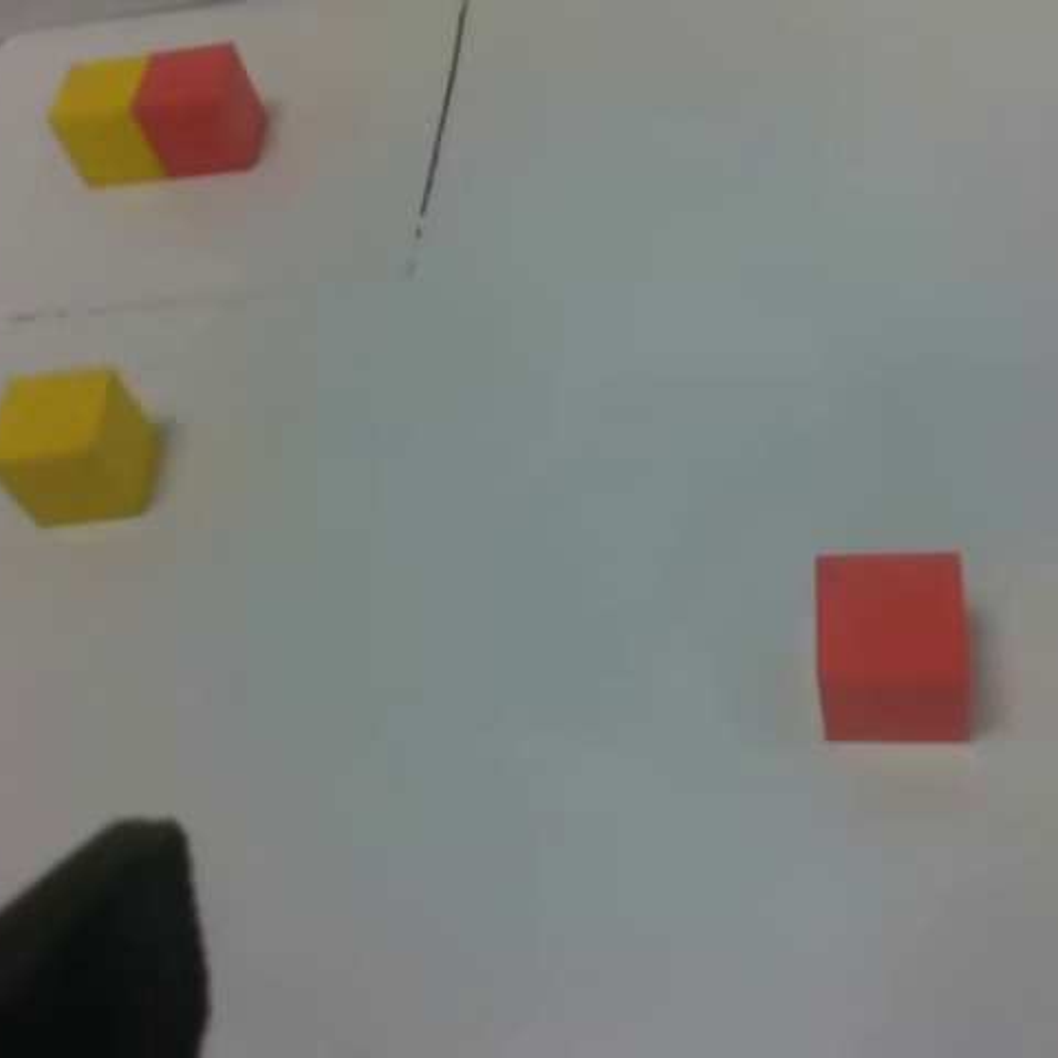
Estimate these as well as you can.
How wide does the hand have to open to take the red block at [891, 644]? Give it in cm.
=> 4.1 cm.
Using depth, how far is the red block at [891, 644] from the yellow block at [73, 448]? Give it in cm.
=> 28.1 cm.
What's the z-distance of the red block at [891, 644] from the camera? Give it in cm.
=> 36.3 cm.
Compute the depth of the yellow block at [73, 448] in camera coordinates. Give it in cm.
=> 45.9 cm.
